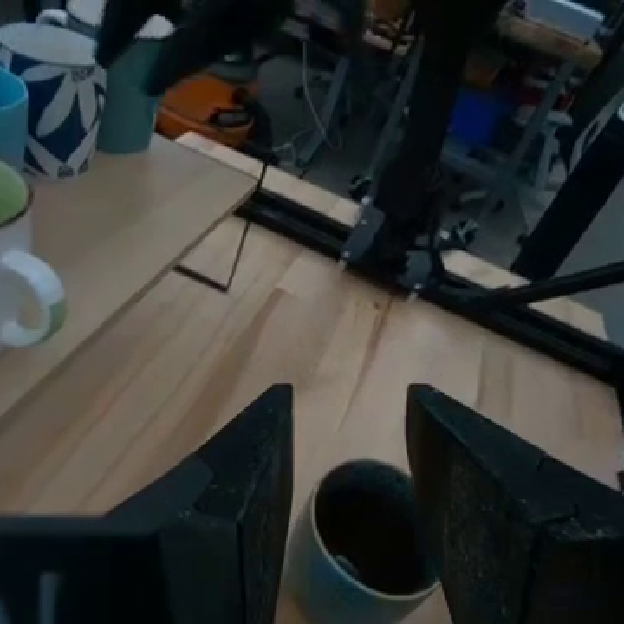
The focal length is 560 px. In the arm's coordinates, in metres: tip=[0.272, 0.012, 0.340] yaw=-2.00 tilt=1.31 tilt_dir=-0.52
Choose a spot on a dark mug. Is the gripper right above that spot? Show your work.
Dark mug: pixel (359, 538)
Spot straight below the gripper: below the picture
Gap right in the picture ≈ 0.130 m
Gap up in the picture ≈ 0.176 m
Picture right, in the arm's axes = (cos(yaw), sin(yaw)) = (cos(-2.00), sin(-2.00)) = (-0.416, -0.909)
Picture up, in the arm's axes = (-sin(yaw), cos(yaw)) = (0.909, -0.416)
Move = gap right * picture right + gap up * picture up = 0.130 * (-0.416, -0.909) + 0.176 * (0.909, -0.416) = (0.106, -0.191) m
Target = tip + move = (0.272, 0.012) + (0.106, -0.191) = (0.378, -0.179) m
Length of the move = sqrt(0.106^2 + (-0.191)^2) = 0.218 m
Lined up (within 0.02 m)? 0.218 >= 0.02, so no
